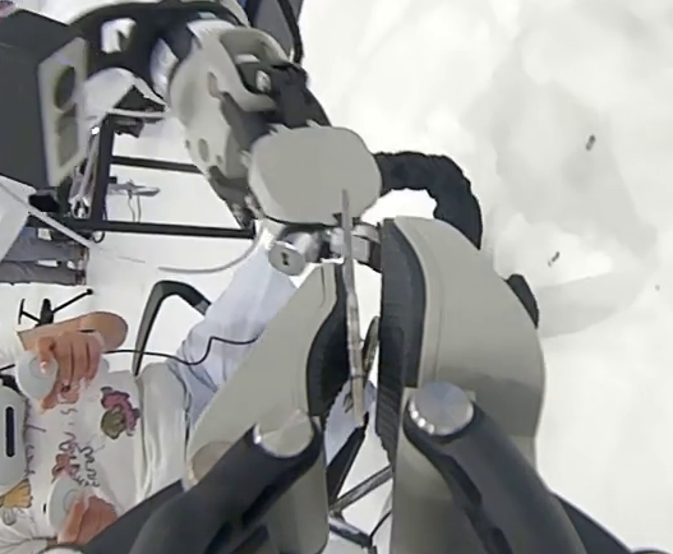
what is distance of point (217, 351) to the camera 107.4 cm or so.
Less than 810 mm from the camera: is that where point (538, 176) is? yep
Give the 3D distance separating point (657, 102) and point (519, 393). Approximately 33.0 cm.
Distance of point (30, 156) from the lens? Around 26.5 cm.
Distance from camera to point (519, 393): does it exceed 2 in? yep
